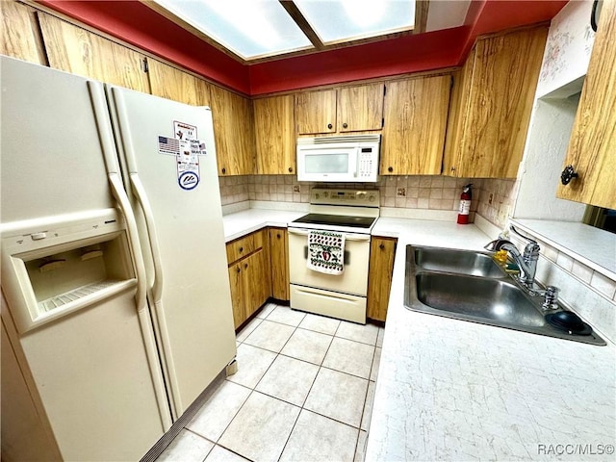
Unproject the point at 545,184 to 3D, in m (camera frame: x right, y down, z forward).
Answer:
(1.31, -0.26, 1.34)

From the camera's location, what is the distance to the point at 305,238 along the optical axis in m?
2.14

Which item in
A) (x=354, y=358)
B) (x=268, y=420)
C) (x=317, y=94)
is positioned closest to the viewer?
(x=268, y=420)

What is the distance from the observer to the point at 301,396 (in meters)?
1.49

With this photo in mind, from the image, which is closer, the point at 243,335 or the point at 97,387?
the point at 97,387

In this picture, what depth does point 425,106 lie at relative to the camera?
187cm

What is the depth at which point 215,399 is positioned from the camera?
4.83 feet

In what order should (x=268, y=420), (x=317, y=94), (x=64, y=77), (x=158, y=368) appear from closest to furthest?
(x=64, y=77) < (x=158, y=368) < (x=268, y=420) < (x=317, y=94)

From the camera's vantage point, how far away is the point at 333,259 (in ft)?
6.66

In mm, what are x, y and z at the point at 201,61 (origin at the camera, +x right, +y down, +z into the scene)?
(-797, -1273, 1814)

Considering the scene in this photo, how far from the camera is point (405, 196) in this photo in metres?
2.31

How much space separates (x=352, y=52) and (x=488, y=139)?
1227mm

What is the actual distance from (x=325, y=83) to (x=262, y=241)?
1.49 m

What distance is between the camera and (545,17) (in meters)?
1.24

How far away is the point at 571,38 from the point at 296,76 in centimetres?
174

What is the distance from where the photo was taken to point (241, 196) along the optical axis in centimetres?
281

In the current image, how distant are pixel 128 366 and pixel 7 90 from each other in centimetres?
97

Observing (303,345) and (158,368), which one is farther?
(303,345)

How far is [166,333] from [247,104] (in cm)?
211

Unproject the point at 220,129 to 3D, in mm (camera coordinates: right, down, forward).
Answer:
(-737, -859, 2049)

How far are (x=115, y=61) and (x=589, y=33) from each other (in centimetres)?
219

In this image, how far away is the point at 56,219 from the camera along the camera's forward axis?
733 mm

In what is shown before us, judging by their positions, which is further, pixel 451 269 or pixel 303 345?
pixel 303 345
